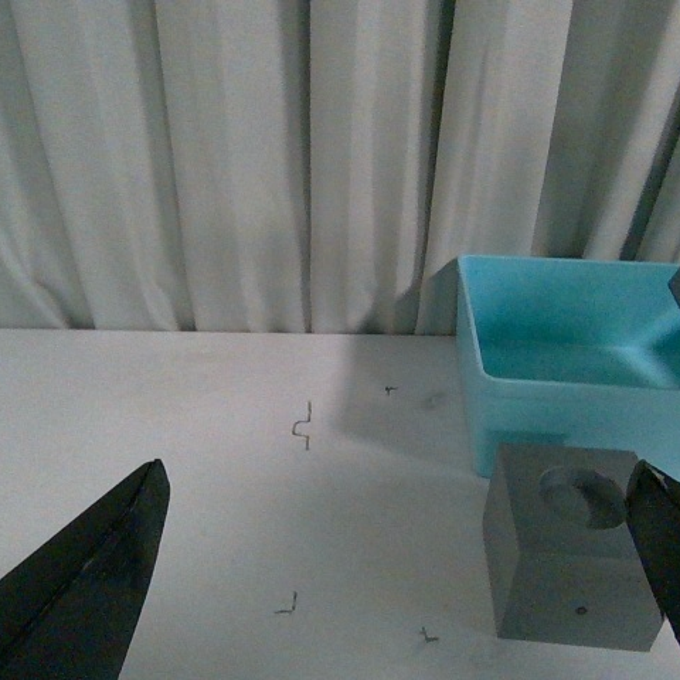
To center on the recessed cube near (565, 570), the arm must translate right.
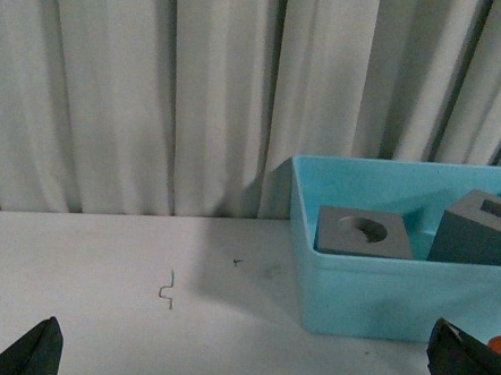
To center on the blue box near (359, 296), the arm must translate right.
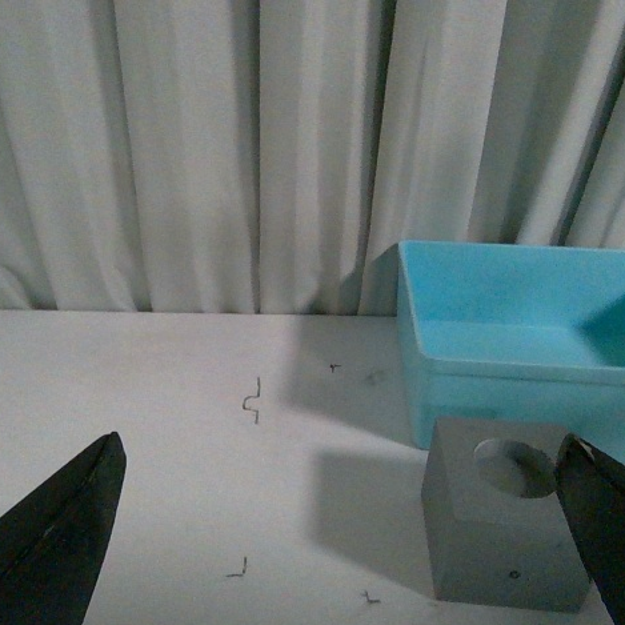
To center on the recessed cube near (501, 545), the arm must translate right.
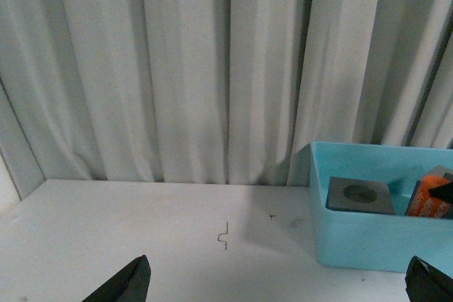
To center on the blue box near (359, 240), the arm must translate right.
